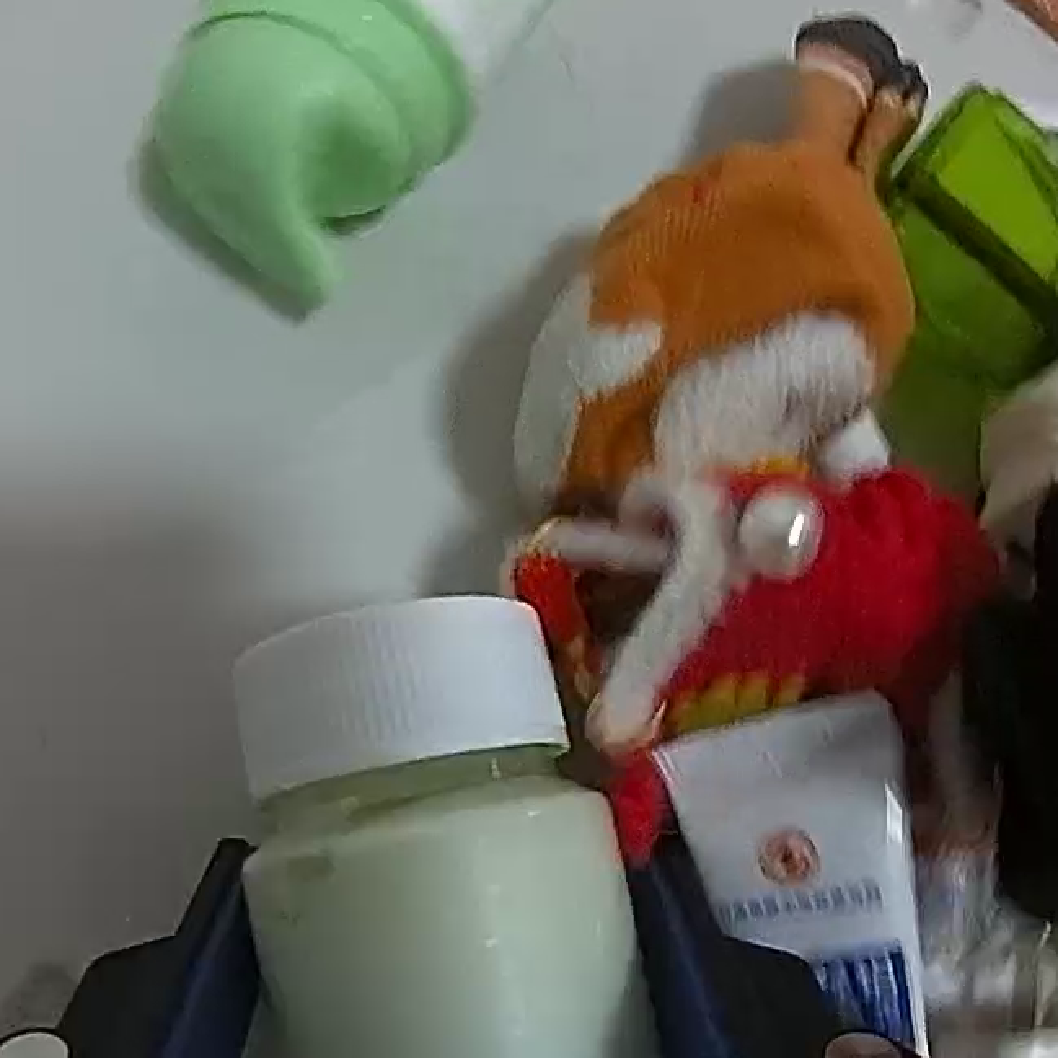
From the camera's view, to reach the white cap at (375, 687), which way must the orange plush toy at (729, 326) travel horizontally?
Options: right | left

left

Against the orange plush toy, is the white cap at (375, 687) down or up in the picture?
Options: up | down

down

